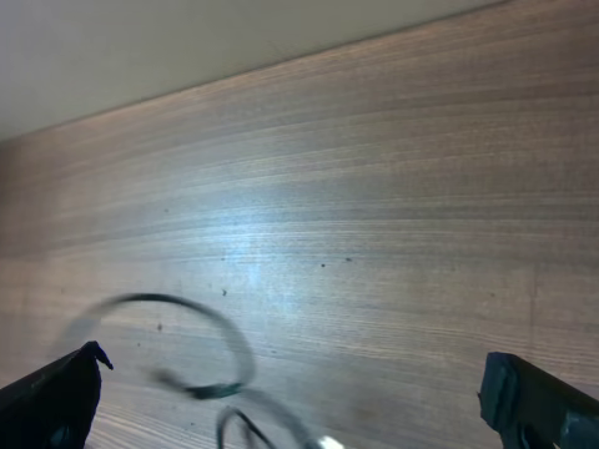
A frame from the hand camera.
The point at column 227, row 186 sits 0.577 meters from the camera.
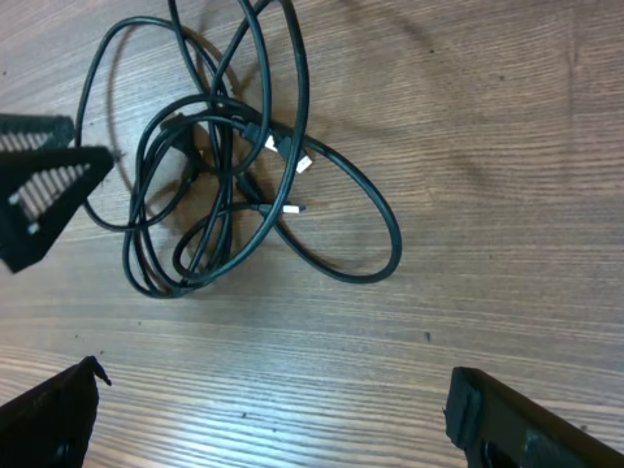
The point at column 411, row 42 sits 0.266 meters from the camera.
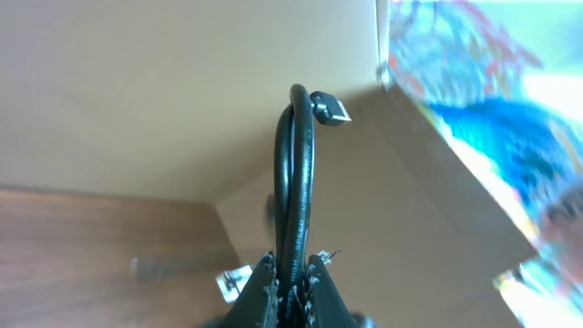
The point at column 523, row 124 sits 2.064 meters from the camera.
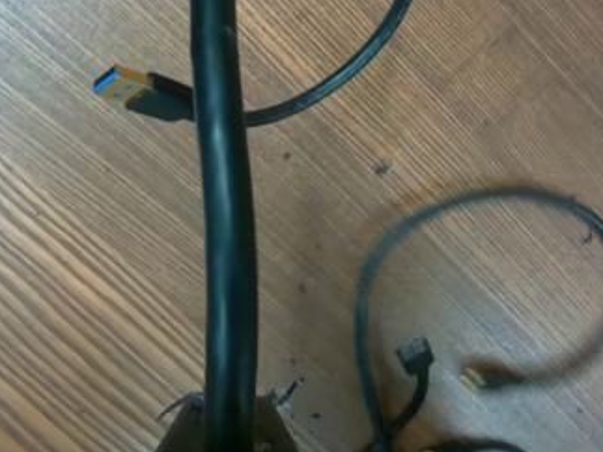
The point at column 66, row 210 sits 0.285 meters from the camera.
